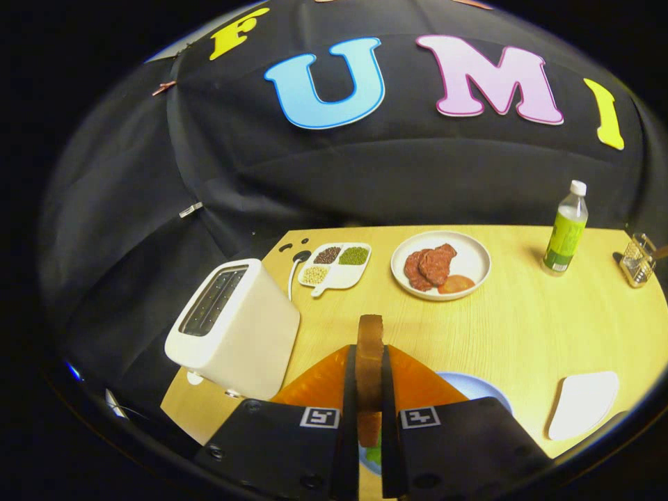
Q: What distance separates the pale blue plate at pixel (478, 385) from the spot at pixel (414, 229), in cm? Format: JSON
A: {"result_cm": 47.5}
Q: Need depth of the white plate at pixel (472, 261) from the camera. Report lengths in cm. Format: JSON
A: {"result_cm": 40.8}
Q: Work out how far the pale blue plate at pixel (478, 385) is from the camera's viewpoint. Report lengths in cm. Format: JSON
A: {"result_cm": 19.2}
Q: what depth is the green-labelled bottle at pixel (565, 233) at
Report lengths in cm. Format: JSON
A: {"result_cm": 23.5}
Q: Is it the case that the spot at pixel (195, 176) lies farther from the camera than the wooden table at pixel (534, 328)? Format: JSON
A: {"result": true}
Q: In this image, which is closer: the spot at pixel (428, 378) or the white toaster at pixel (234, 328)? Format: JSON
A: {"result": "spot at pixel (428, 378)"}
